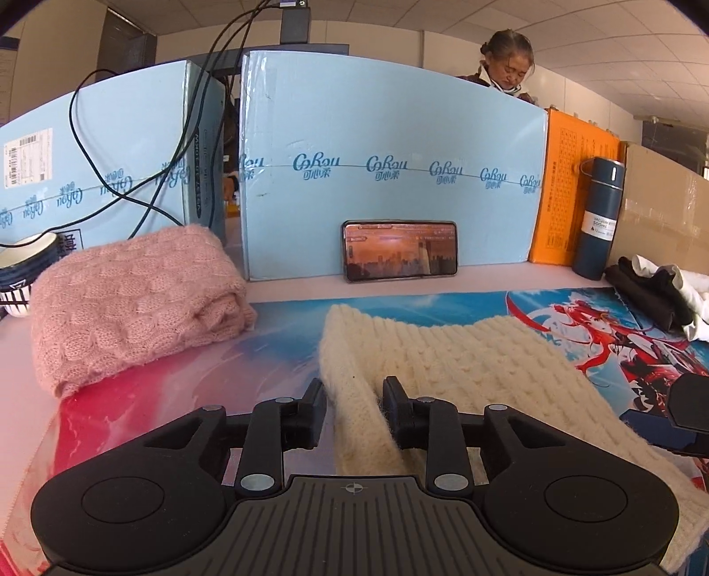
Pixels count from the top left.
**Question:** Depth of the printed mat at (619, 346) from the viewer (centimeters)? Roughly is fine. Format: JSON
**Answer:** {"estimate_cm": 28}

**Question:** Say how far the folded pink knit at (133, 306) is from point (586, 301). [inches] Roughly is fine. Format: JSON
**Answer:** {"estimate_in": 21}

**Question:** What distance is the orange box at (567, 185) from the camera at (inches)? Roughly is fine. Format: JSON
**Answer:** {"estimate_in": 19}

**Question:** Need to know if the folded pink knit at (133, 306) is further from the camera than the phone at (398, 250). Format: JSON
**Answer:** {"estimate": false}

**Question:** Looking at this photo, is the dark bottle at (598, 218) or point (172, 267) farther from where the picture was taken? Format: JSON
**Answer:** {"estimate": "dark bottle at (598, 218)"}

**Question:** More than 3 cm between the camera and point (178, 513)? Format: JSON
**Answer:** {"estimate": true}

